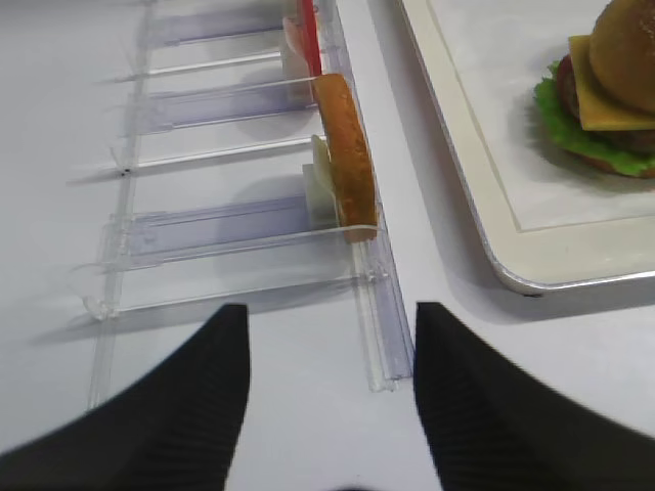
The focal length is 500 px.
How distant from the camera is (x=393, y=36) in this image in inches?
18.92

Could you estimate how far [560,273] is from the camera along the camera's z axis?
0.325 m

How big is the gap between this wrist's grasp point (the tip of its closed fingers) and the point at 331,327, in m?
0.208

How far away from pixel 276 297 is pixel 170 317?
0.072 m

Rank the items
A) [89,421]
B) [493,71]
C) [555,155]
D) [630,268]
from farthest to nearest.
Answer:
[493,71] → [555,155] → [630,268] → [89,421]

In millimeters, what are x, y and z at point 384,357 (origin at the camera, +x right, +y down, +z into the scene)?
(35, 84, 312)

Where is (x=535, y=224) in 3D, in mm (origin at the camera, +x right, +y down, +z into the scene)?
(143, 1, 348)

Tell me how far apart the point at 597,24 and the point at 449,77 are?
0.370 ft

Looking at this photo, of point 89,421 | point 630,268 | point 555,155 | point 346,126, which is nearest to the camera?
point 89,421

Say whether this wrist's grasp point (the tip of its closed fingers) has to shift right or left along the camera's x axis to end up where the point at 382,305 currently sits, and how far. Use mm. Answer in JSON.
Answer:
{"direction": "right", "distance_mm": 34}

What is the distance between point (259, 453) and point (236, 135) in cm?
25.1

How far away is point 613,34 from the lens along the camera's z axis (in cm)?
33.3

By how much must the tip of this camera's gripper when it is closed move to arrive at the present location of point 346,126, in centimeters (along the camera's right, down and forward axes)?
(0.9, -8.0, 15.1)

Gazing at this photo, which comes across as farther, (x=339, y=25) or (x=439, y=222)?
(x=339, y=25)

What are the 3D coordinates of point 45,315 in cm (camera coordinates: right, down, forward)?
(-19.3, 6.4, 34.5)

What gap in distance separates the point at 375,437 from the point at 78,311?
21.4 cm

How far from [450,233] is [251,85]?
22.9 cm

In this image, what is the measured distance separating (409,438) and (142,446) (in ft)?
0.834

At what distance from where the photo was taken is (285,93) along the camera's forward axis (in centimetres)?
44.3

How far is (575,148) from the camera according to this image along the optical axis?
0.357 metres

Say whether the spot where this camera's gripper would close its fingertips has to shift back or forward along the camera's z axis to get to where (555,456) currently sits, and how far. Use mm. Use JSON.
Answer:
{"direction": "back", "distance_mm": 63}

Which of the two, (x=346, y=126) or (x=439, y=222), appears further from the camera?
(x=439, y=222)

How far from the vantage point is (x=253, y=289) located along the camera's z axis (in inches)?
13.49

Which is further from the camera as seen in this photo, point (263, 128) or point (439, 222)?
point (263, 128)

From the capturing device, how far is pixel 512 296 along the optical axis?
33.0 centimetres

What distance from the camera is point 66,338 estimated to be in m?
0.334

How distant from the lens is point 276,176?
0.399 meters
